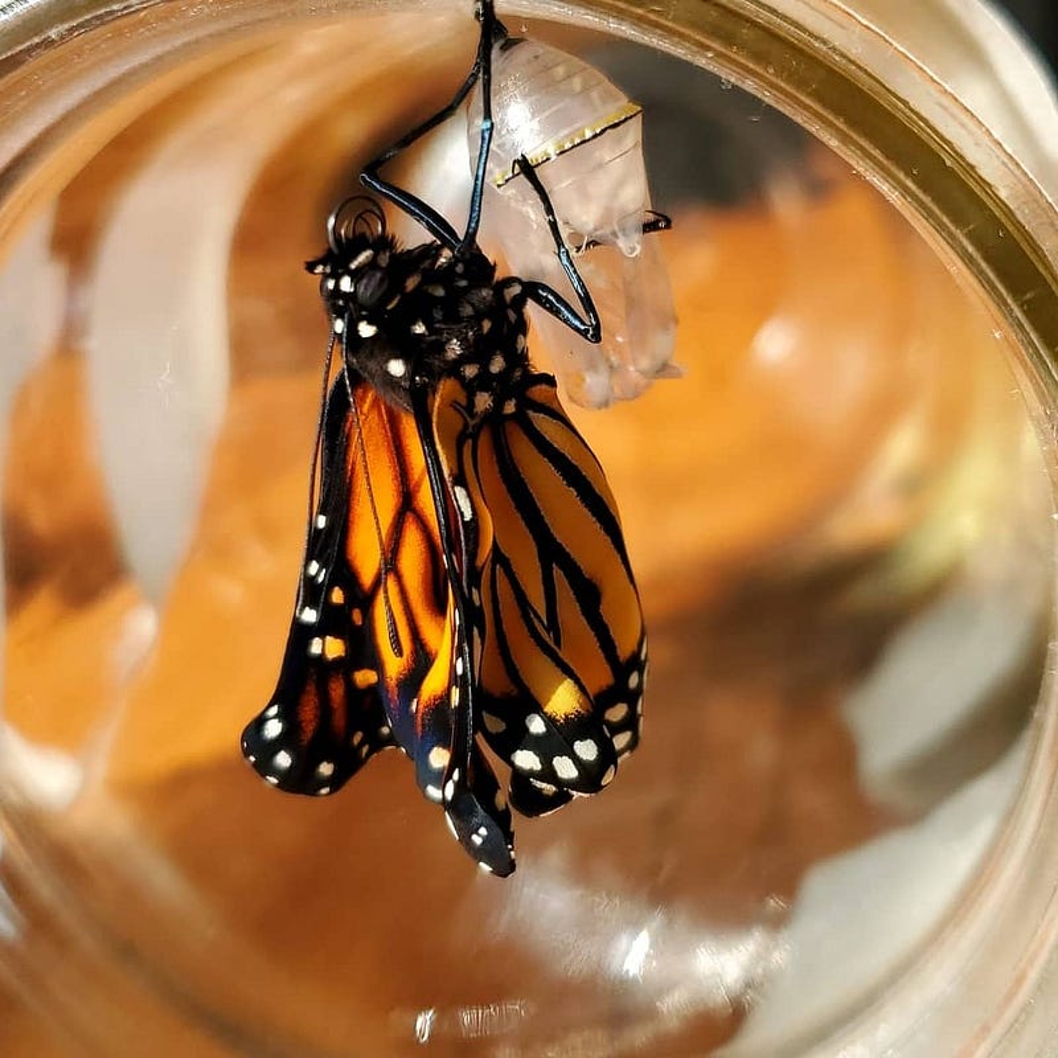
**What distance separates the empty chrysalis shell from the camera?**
102mm

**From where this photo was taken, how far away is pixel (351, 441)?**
105mm

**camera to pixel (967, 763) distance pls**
110mm

